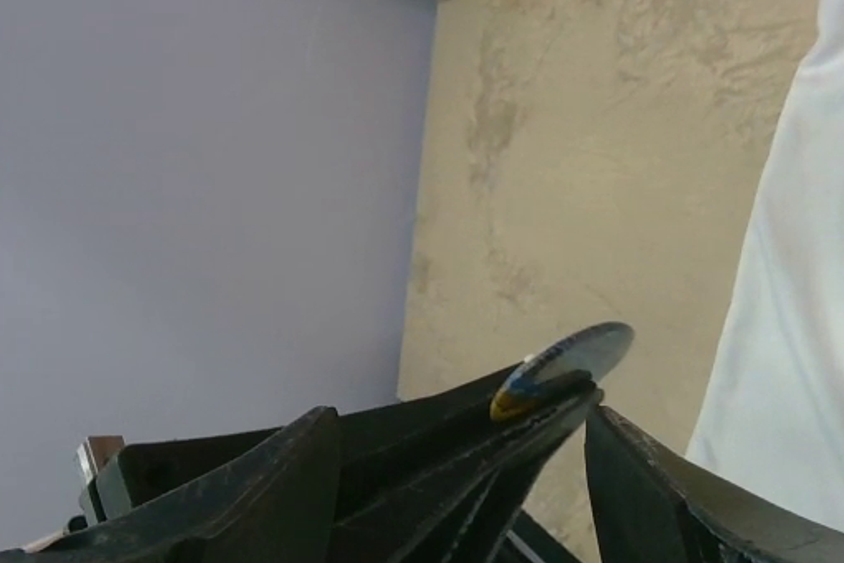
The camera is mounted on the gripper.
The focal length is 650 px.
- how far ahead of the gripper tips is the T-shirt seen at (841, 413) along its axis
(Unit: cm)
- About 8.0cm along the axis.
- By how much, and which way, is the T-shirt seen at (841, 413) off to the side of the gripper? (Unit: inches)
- Around 6.7in right.
